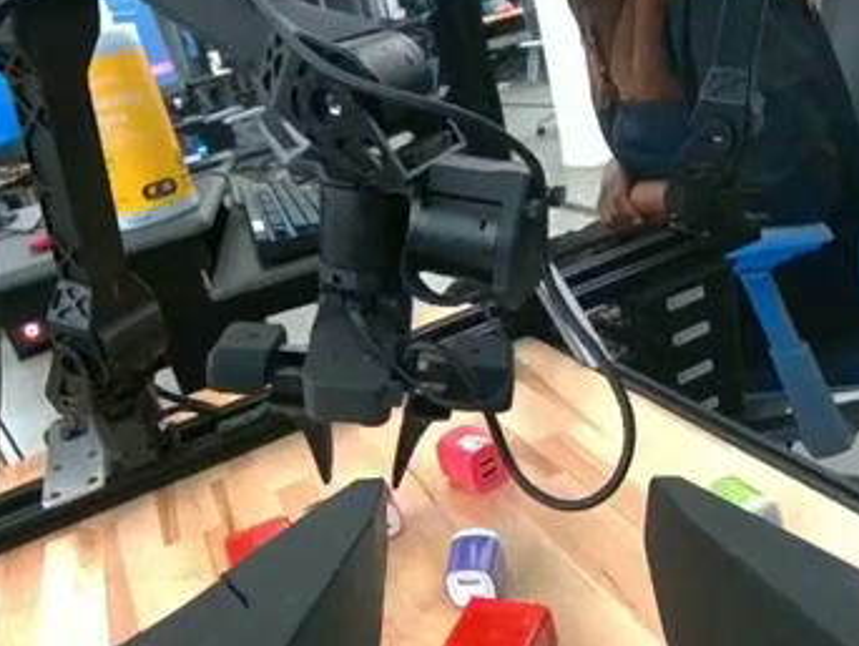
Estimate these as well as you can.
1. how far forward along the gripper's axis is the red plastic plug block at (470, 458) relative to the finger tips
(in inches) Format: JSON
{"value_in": 15.8}
